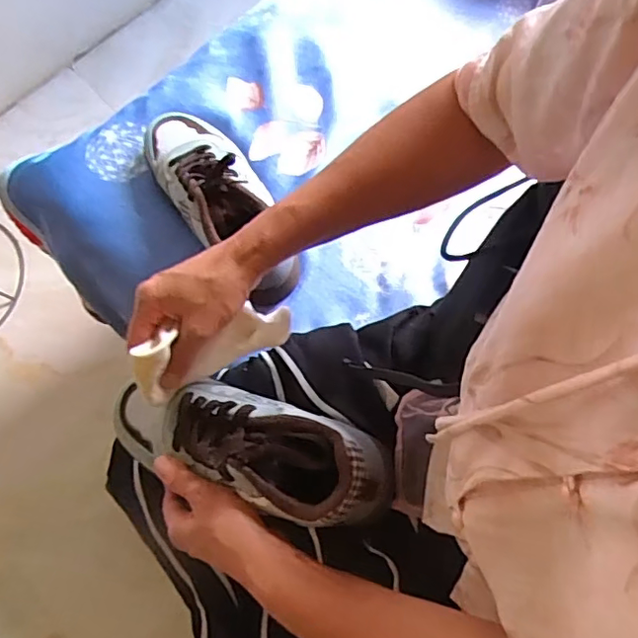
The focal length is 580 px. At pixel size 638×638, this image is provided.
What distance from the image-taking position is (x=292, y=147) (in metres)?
0.72

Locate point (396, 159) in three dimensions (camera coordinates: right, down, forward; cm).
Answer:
(5.7, -11.7, 42.6)

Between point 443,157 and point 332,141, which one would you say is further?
point 332,141

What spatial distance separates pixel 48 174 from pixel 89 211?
0.08m

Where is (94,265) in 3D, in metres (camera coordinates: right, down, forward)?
(-0.278, -0.067, 0.717)

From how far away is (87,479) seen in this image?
4.016ft

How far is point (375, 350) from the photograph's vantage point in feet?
1.84

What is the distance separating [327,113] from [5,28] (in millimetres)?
1246

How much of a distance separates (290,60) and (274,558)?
61.2 centimetres

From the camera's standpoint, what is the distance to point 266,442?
44.8cm

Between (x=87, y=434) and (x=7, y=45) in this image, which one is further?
(x=7, y=45)

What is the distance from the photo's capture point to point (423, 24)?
2.642ft

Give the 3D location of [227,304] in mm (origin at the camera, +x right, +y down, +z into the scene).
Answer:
(-71, -11, 453)

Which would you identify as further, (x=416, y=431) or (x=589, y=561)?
(x=416, y=431)

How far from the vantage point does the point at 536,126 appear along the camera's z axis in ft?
1.15

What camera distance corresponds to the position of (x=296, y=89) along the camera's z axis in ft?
2.44

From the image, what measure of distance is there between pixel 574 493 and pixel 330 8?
0.73m

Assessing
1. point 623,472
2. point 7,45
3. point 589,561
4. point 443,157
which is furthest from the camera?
point 7,45

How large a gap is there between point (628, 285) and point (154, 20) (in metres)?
1.71

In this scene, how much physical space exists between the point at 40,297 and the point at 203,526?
1.05m

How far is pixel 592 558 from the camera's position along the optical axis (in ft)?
0.86

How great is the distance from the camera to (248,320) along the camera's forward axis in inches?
19.53

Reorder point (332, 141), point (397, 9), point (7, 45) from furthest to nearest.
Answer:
point (7, 45)
point (397, 9)
point (332, 141)
